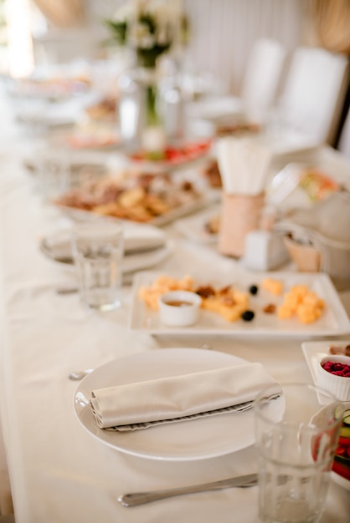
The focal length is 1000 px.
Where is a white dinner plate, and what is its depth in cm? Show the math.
Location: (172, 434)
Opposite edges: (79, 385), (253, 432)
Size in the image = sqrt((253 - 79)^2 + (432 - 385)^2) = 180 px
Physical size ≈ 20.0 cm
Distance = focal length * physical size / size in the image = 1000 * 20.0 / 180 = 111.1 cm
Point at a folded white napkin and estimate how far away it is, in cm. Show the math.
Location: (179, 397)
Opposite edges: (94, 412), (273, 380)
Size in the image = sqrt((273 - 94)^2 + (412 - 380)^2) = 182 px
Physical size ≈ 20.4 cm
Distance = focal length * physical size / size in the image = 1000 * 20.4 / 182 = 112.1 cm
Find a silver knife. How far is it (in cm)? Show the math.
Location: (188, 489)
Opposite edges: (118, 500), (257, 478)
Size in the image = sqrt((257 - 118)^2 + (500 - 478)^2) = 141 px
Physical size ≈ 14.6 cm
Distance = focal length * physical size / size in the image = 1000 * 14.6 / 141 = 103.5 cm
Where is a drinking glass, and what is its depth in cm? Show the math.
Location: (295, 452)
Opposite edges: (288, 522), (301, 383)
Size in the image = sqrt((301 - 288)^2 + (522 - 383)^2) = 140 px
Physical size ≈ 13.6 cm
Distance = focal length * physical size / size in the image = 1000 * 13.6 / 140 = 97.1 cm
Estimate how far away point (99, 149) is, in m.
2.525
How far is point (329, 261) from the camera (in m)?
1.525
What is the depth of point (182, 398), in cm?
111.9
